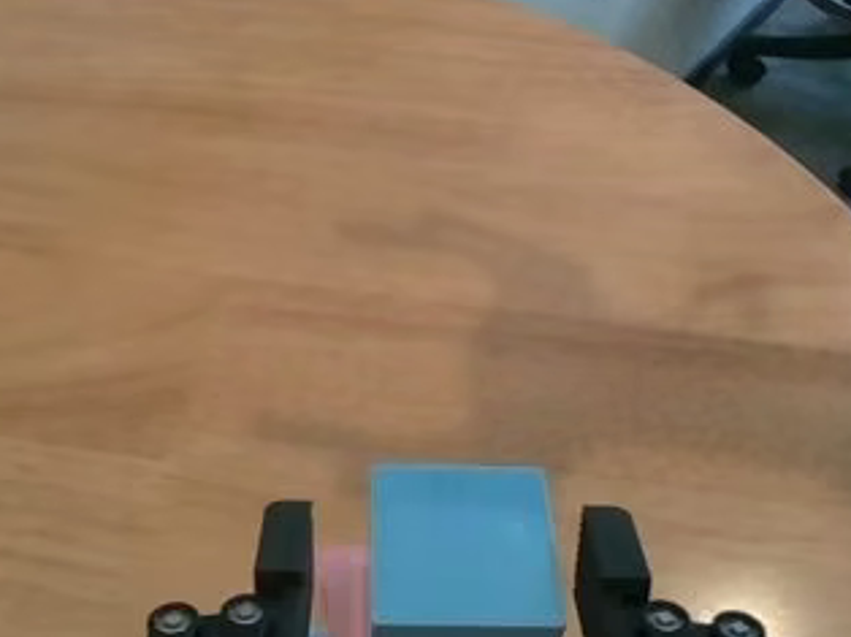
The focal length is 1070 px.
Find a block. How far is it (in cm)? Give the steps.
Pixel: (467, 613)
Edge pixels: (372, 586), (559, 586)
Apparent size = 559 - 372 = 187 px
Physical size ≈ 2.8 cm
Depth = focal length · physical size / apparent size = 1070 · 2.8 / 187 = 16.0 cm
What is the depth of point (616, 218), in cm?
37.6
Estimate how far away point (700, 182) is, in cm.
39.1
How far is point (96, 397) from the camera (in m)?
0.311
